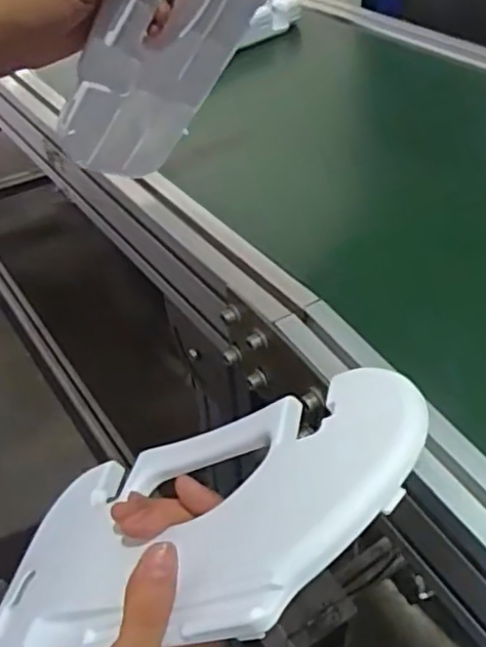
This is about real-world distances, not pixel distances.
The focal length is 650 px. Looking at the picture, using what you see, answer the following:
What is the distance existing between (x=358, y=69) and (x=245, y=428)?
58.5 centimetres

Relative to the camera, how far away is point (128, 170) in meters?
0.543

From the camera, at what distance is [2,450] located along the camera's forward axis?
7.079 ft

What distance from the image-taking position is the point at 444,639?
4.616 feet

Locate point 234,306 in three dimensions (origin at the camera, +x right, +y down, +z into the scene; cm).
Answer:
(-0.6, -1.2, 45.7)

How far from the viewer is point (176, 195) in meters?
0.548

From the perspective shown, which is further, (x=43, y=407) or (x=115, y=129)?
(x=43, y=407)

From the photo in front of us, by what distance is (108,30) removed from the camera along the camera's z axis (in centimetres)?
43.0

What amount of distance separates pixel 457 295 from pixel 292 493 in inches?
17.26

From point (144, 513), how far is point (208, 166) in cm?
39.3

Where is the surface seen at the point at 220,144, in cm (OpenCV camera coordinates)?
(-2.1, -17.5, 64.6)

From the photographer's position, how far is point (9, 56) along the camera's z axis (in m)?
0.417

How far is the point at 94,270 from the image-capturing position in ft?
7.228

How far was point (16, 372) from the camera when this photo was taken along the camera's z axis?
2118 millimetres

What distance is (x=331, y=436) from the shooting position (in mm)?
282

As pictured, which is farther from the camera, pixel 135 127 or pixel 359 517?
pixel 135 127

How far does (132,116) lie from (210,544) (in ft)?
1.108

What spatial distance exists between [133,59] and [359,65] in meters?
0.417

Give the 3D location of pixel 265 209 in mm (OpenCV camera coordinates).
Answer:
(21, -108, 625)

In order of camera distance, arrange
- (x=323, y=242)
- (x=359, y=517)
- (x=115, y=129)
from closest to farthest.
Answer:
(x=359, y=517), (x=115, y=129), (x=323, y=242)

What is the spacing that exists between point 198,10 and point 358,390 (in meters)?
0.315

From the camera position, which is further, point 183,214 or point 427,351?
point 427,351

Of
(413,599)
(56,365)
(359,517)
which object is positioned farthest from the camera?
(56,365)
